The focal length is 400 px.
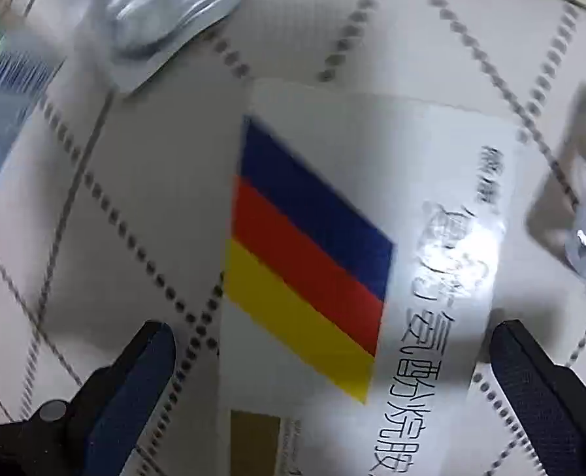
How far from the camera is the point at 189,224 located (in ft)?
0.303

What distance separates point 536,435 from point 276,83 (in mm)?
96

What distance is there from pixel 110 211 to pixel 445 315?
0.085 metres

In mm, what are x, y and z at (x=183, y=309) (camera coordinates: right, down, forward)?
(-27, 17, 96)

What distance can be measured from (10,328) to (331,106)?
0.115 metres

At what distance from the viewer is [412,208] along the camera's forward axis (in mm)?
86

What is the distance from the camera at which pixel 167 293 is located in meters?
0.096

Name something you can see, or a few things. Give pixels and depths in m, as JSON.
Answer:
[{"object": "white medicine box", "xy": [355, 292], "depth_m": 0.090}]

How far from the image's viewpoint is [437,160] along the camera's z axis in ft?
0.275

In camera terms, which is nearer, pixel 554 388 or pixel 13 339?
pixel 554 388

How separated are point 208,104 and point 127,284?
0.049 m

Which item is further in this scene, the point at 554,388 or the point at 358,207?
the point at 358,207

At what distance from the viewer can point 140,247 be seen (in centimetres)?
9.4

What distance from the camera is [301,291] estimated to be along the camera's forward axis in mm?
91

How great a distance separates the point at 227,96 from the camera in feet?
0.286

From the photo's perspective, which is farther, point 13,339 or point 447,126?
point 13,339

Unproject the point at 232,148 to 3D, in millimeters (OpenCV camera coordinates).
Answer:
(-14, -20, 89)

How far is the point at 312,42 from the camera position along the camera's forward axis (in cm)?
8.3
